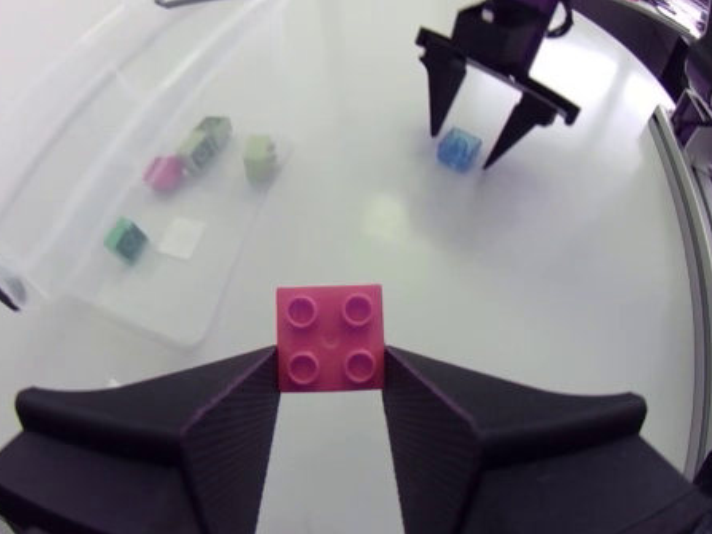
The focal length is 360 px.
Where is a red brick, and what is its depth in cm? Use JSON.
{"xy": [332, 337], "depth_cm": 10.9}
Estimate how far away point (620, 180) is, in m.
0.298
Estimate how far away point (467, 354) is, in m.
0.239
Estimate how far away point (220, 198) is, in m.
0.330
